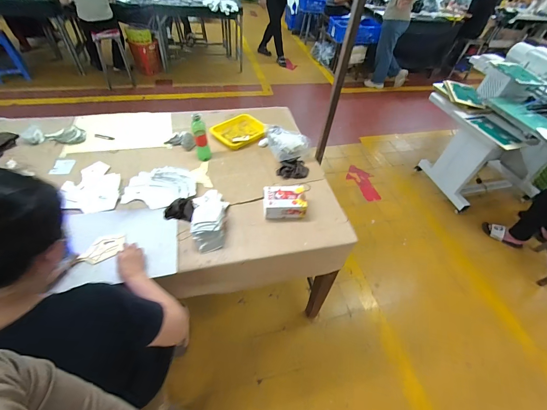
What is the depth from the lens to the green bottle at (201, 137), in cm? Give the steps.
Edge pixels: (195, 113), (206, 161)
Real size parallel to the image plane: about 20.5 cm
Size in pixels = sqrt((206 - 195)^2 + (161 - 113)^2) = 49 px
Focal length: about 270 px
Distance = focal length * real size / size in pixels = 270 * 20.5 / 49 = 113.0 cm
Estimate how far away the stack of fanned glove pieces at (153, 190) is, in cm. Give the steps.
Edge pixels: (121, 196), (196, 181)
Real size parallel to the image plane: about 28.8 cm
Size in pixels = sqrt((196 - 121)^2 + (196 - 181)^2) = 76 px
Distance = focal length * real size / size in pixels = 270 * 28.8 / 76 = 102.3 cm
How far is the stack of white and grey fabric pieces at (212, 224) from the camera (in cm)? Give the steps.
Edge pixels: (212, 189), (205, 252)
Real size parallel to the image plane: about 22.1 cm
Size in pixels = sqrt((212 - 205)^2 + (252 - 189)^2) = 63 px
Distance = focal length * real size / size in pixels = 270 * 22.1 / 63 = 94.7 cm
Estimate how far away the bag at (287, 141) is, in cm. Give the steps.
Edge pixels: (265, 142), (309, 142)
Real size parallel to the image plane: about 20.4 cm
Size in pixels = 309 - 265 = 44 px
Distance = focal length * real size / size in pixels = 270 * 20.4 / 44 = 125.2 cm
